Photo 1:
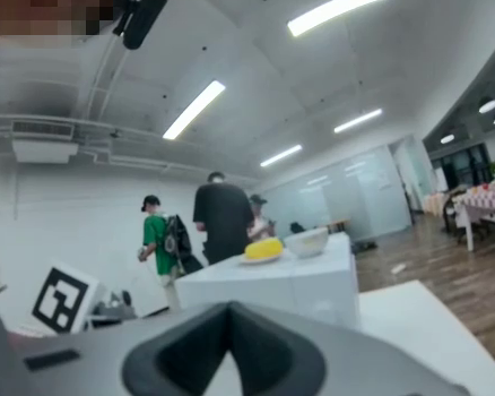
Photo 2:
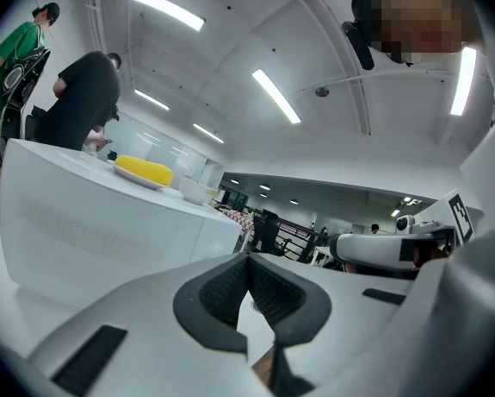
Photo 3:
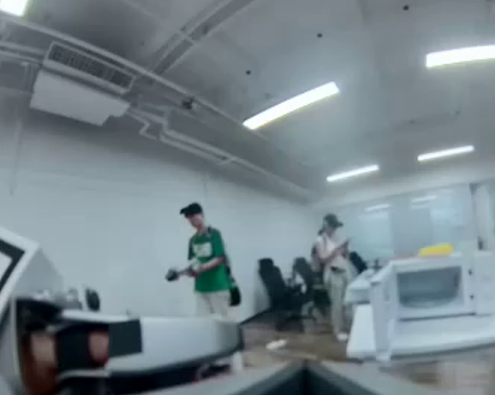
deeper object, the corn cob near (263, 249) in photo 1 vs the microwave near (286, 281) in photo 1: The corn cob
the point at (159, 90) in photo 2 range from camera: 3.1 m
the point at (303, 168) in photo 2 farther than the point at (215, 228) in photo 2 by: 2.8 m
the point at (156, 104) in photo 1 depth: 2.7 m
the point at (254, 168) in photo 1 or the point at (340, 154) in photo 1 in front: The point at (340, 154) in photo 1
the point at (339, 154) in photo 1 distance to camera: 4.8 m
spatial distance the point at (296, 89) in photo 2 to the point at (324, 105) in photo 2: 0.7 m
